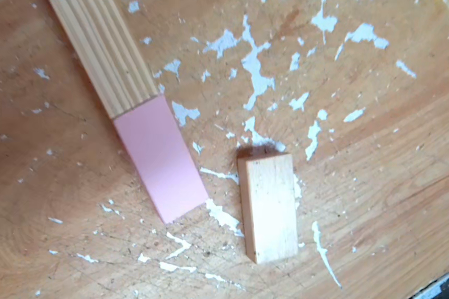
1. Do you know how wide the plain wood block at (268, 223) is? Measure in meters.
Probably around 0.031 m.
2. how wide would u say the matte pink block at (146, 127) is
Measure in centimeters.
The matte pink block at (146, 127): about 2.9 cm.
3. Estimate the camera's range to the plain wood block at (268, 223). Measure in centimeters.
Roughly 20.8 cm.
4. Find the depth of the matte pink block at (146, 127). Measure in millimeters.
182 mm.
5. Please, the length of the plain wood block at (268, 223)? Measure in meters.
Somewhere around 0.059 m.
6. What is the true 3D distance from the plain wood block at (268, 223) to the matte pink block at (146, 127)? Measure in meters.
It comes to 0.089 m.
